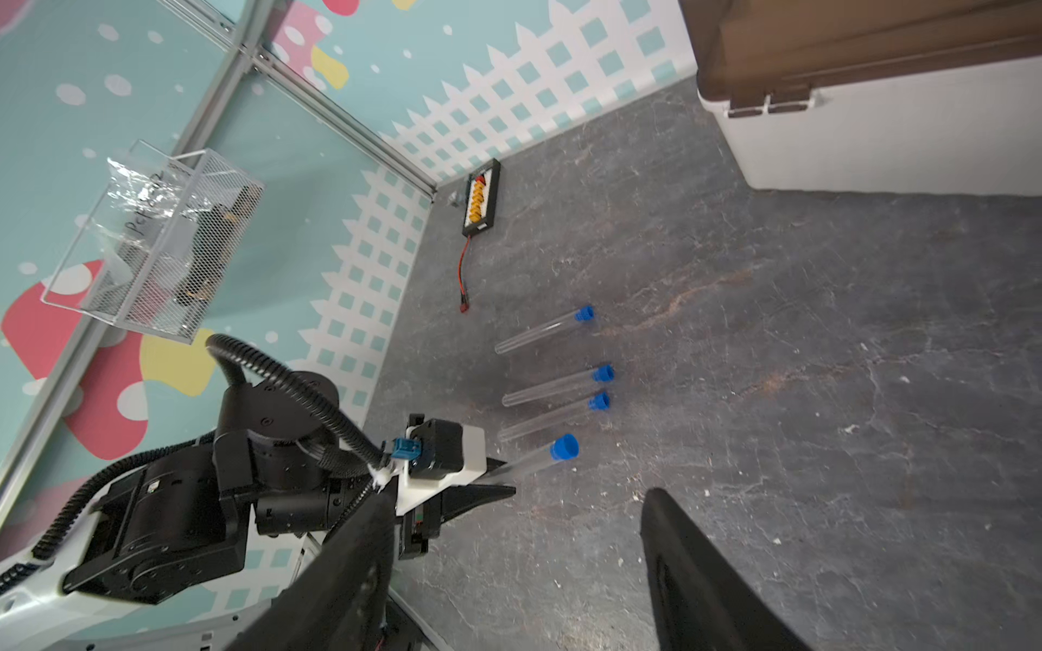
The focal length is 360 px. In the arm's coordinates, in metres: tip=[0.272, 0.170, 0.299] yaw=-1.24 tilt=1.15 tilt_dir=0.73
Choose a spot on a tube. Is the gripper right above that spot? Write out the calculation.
Tube: at (577, 317)
Where the gripper would land: (757, 542)
Offset right in the picture ≈ -0.131 m
Offset up in the picture ≈ 0.231 m
Picture right, in the arm's axes = (cos(yaw), sin(yaw)) = (cos(-1.24), sin(-1.24)) = (0.325, -0.946)
Picture up, in the arm's axes = (-sin(yaw), cos(yaw)) = (0.946, 0.325)
Move = offset right * picture right + offset up * picture up = -0.131 * (0.325, -0.946) + 0.231 * (0.946, 0.325) = (0.176, 0.199) m
New position = tip + move = (0.272, 0.170) + (0.176, 0.199) = (0.448, 0.369) m
Distance to move = sqrt(0.176^2 + 0.199^2) = 0.266 m
Lined up (within 0.02 m)? 0.266 >= 0.02, so no
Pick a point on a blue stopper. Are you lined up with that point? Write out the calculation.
Blue stopper: at (598, 403)
Where the gripper would land: (757, 542)
Offset right in the picture ≈ -0.115 m
Offset up in the picture ≈ 0.124 m
Picture right, in the arm's axes = (cos(yaw), sin(yaw)) = (cos(-1.24), sin(-1.24)) = (0.325, -0.946)
Picture up, in the arm's axes = (-sin(yaw), cos(yaw)) = (0.946, 0.325)
Move = offset right * picture right + offset up * picture up = -0.115 * (0.325, -0.946) + 0.124 * (0.946, 0.325) = (0.080, 0.149) m
New position = tip + move = (0.272, 0.170) + (0.080, 0.149) = (0.352, 0.319) m
Distance to move = sqrt(0.080^2 + 0.149^2) = 0.169 m
Lined up (within 0.02 m)? 0.169 >= 0.02, so no
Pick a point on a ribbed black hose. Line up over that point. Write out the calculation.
Ribbed black hose: at (88, 491)
Where the gripper would land: (757, 542)
Offset right in the picture ≈ -0.340 m
Offset up in the picture ≈ 0.023 m
Picture right, in the arm's axes = (cos(yaw), sin(yaw)) = (cos(-1.24), sin(-1.24)) = (0.325, -0.946)
Picture up, in the arm's axes = (-sin(yaw), cos(yaw)) = (0.946, 0.325)
Move = offset right * picture right + offset up * picture up = -0.340 * (0.325, -0.946) + 0.023 * (0.946, 0.325) = (-0.089, 0.329) m
New position = tip + move = (0.272, 0.170) + (-0.089, 0.329) = (0.183, 0.499) m
Distance to move = sqrt((-0.089)^2 + 0.329^2) = 0.341 m
Lined up before the move (within 0.02 m)? 0.341 >= 0.02, so no
